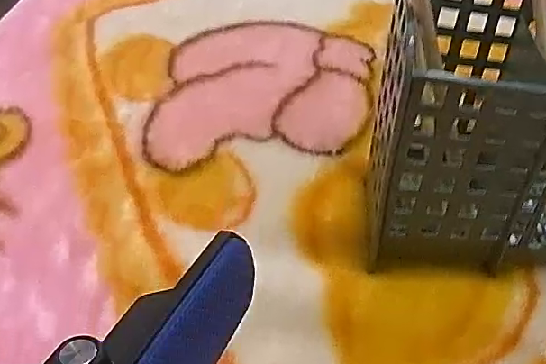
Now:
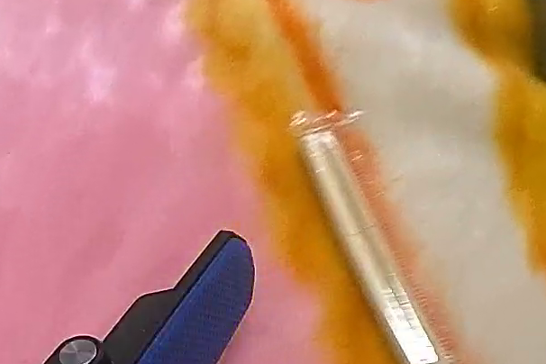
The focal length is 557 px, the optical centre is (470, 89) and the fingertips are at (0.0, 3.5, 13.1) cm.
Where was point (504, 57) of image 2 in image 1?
[335, 260]
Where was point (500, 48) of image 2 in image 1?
[333, 252]
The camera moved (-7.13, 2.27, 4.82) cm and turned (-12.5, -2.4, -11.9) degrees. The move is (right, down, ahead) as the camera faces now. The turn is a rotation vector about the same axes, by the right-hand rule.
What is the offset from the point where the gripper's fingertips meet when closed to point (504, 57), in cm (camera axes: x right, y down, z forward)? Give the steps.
Match in image 1: (335, 260)
Lens distortion: large, but it has little effect on this depth
With the camera's turn undone = (335, 260) rotated by (12.5, 2.4, 11.9) degrees = (345, 106)
Shift in x = 345 - 504 = -159 px
Pixels from centre = 345 - 470 = -125 px
Depth = (focal length × move right - pixels from centre × move ahead) / shift = (557 × (-7.13) - (-125) × 4.82) / (-159) = (-3971.41 - (-602.5)) / (-159) = -3368.91 / (-159) = 21.2 cm
Right of the camera = (x - centre x) × depth / focal length = (504 - 470) × 21.2 / 557 = 1.3 cm
Down from the camera = (y - centre y) × depth / focal length = (57 - 89) × 21.2 / 557 = -1.2 cm
From the fingertips = (right, down, depth) - fingertips = (1.3, -1.2, 21.2) - (0.0, 3.5, 13.1) = (1.3, -4.7, 8.1) cm
Between the fingers? no
